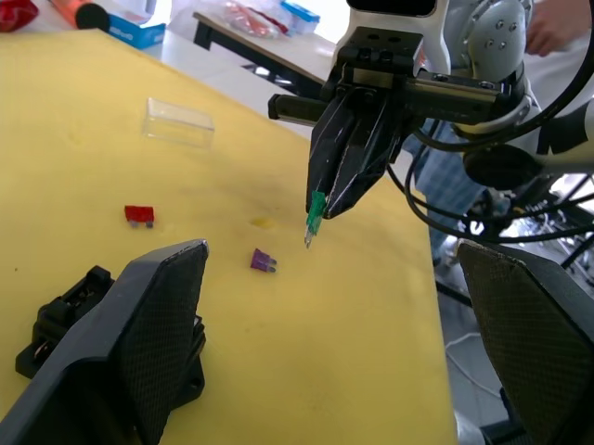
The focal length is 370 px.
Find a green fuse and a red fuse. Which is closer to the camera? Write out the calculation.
Green fuse: pixel (318, 198), depth ≈ 13.6 cm
Red fuse: pixel (136, 213), depth ≈ 24.9 cm
Compare the depths: 13.6 < 24.9
Closer: green fuse
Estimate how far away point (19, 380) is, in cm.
15.1
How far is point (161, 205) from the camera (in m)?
0.27
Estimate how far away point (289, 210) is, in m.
0.34
